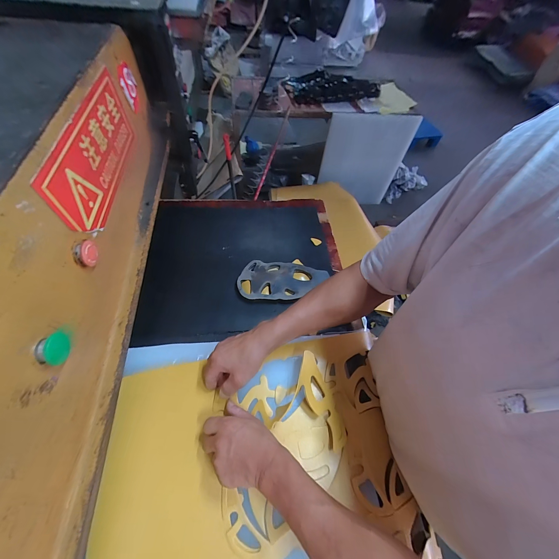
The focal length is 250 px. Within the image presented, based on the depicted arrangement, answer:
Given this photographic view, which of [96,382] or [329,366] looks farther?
[329,366]

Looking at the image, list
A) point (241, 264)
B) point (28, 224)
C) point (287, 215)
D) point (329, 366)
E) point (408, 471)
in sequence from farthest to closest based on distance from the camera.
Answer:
point (287, 215) > point (241, 264) > point (329, 366) > point (408, 471) > point (28, 224)

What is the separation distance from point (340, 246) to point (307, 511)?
1.518 metres

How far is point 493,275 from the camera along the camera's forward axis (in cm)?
22.7

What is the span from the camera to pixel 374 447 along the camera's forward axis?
431mm

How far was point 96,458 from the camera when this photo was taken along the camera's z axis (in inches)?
14.05

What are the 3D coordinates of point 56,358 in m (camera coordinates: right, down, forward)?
(-0.274, 0.097, 0.306)

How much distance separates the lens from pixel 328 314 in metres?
0.416

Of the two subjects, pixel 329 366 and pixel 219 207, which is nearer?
pixel 329 366

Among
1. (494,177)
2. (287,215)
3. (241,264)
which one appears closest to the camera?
(494,177)

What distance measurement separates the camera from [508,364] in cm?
20.7

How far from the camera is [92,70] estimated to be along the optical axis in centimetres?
44.0

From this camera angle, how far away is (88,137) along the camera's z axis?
0.419 metres

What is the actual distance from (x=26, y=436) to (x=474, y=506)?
1.548 feet

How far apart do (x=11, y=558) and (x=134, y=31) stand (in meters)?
0.993

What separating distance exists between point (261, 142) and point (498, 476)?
97.05 inches

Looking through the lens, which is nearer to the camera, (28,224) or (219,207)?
(28,224)

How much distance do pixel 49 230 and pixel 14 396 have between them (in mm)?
200

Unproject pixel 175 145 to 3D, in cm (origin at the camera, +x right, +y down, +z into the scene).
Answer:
(-35.3, -45.5, 84.5)

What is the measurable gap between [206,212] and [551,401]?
794 mm

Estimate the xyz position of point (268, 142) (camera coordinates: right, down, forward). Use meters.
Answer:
(-0.094, -1.214, 2.207)

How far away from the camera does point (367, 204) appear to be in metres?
2.100

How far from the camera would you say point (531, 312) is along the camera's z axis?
19.4 centimetres
